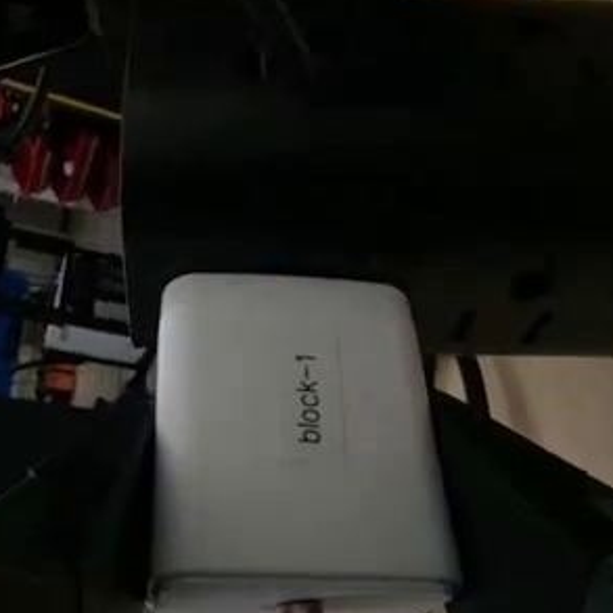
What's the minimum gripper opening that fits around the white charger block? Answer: Roughly 35 millimetres.
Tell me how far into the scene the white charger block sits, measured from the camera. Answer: It's roughly 82 millimetres from the lens.
